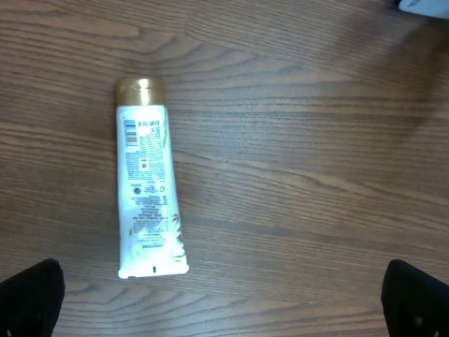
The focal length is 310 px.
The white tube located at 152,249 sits 24.4 cm from the gripper's fingertips.
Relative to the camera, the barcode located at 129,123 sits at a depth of 29.0 cm.
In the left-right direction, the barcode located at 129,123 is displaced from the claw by 8.3 cm to the left.
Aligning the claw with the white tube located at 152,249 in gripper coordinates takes 6.8 cm to the left and 14.7 cm down.
